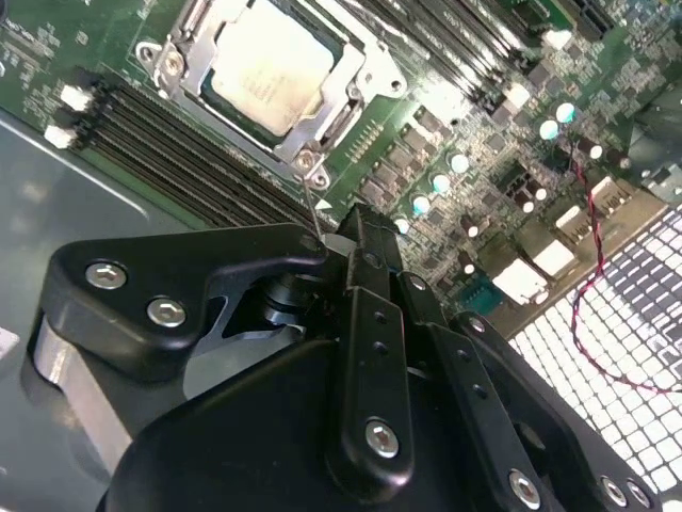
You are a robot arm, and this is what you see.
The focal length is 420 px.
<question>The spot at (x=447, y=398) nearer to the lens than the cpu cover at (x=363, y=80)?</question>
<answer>yes</answer>
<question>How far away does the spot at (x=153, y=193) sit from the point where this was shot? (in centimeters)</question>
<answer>21.3 cm</answer>
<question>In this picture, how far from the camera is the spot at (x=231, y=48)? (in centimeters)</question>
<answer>17.3 cm</answer>
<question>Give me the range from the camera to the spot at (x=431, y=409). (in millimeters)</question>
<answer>82 mm</answer>
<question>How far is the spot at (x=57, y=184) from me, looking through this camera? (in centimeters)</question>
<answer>20.0 cm</answer>
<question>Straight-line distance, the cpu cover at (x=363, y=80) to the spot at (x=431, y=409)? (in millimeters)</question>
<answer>144 mm</answer>
